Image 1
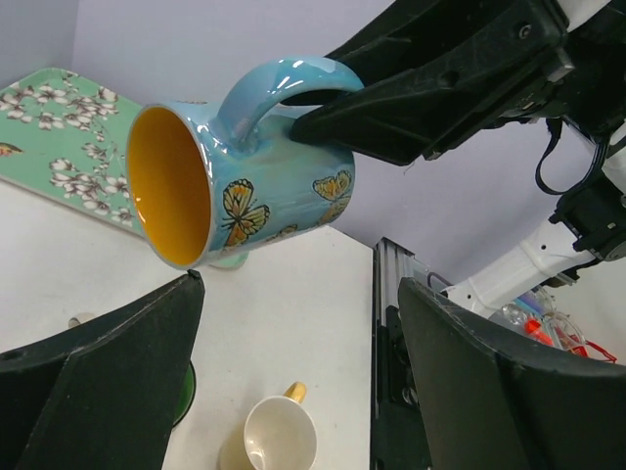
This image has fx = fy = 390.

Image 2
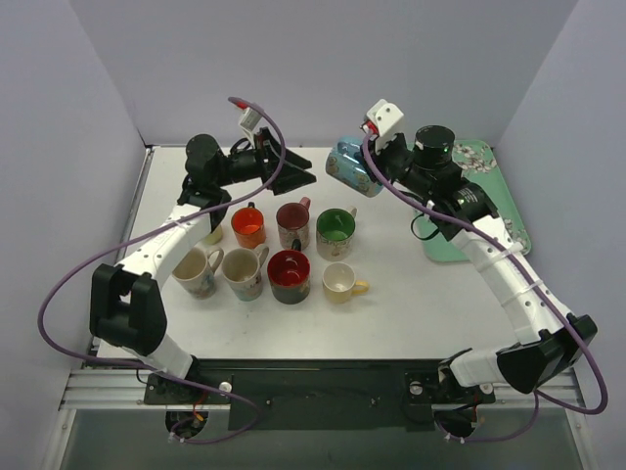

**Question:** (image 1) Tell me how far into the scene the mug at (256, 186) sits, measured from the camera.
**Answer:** 0.181 m

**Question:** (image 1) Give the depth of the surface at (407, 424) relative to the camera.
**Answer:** 0.575 m

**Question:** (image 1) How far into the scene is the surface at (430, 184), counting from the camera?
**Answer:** 0.801 m

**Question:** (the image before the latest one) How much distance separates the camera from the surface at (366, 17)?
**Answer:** 0.635 m

